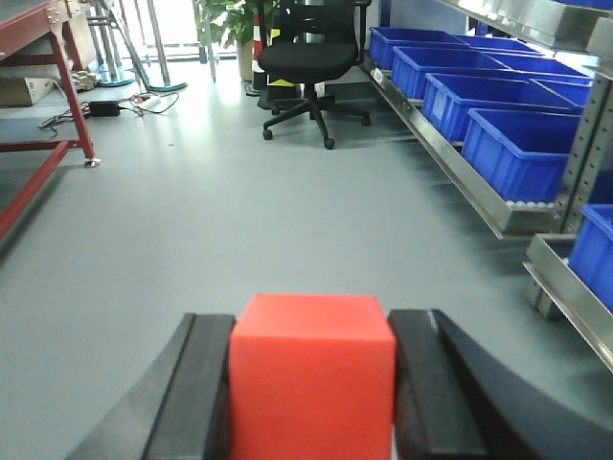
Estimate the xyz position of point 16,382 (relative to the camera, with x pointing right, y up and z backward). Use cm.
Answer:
(-82.6, -49.3, -136.1)

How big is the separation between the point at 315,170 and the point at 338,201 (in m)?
0.325

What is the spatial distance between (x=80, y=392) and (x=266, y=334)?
4.806 ft

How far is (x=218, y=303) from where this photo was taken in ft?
5.251

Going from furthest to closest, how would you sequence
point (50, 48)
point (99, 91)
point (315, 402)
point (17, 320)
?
point (99, 91) → point (50, 48) → point (17, 320) → point (315, 402)

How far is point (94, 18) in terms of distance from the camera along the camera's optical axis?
289.9cm

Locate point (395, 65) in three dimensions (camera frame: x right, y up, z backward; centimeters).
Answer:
(45.0, 73.2, -238.2)

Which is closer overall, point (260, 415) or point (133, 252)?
point (260, 415)

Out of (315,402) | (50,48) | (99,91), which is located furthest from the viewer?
(99,91)

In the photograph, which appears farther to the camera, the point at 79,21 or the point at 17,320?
the point at 79,21

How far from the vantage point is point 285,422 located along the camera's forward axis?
0.094 meters

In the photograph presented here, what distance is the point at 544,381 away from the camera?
1.296 metres

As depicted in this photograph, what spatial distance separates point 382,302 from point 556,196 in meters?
0.624

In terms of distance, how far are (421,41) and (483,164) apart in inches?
48.70

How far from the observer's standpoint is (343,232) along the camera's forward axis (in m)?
1.923

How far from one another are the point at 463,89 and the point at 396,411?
2.119m

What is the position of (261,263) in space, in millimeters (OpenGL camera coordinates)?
(-163, -195, -1777)

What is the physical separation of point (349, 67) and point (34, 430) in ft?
6.598

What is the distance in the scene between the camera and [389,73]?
252.2 centimetres

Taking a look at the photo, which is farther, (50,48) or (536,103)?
(50,48)

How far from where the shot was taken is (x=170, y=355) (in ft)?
0.311

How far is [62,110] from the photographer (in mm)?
3232

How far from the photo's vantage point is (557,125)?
169.2 cm
